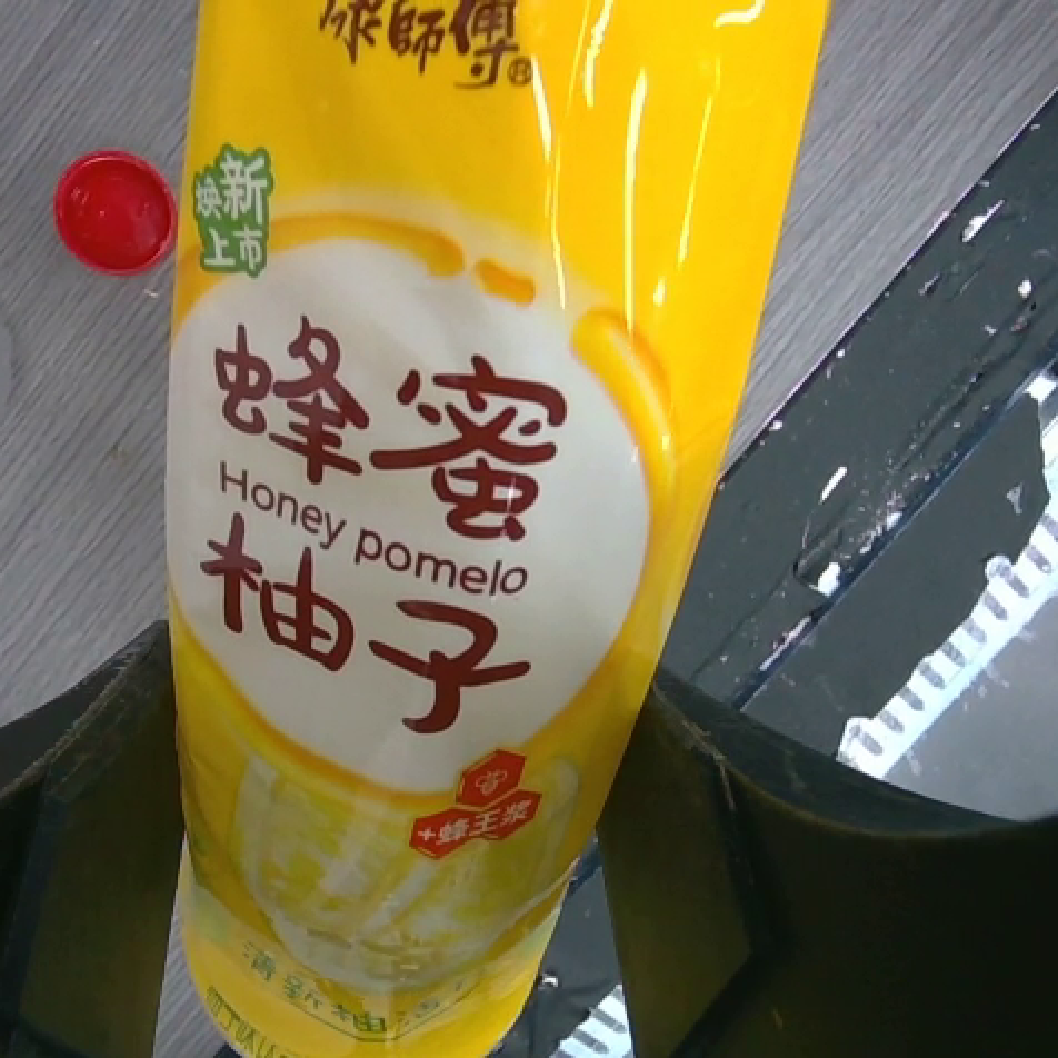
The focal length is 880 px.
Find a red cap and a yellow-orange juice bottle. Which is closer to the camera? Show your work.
Red cap: pixel (114, 210), depth ≈ 23.9 cm
Yellow-orange juice bottle: pixel (476, 265), depth ≈ 6.9 cm
Depths: 6.9 < 23.9
Closer: yellow-orange juice bottle
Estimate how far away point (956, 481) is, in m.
0.295
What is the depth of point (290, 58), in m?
0.068
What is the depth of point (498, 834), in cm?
10.0
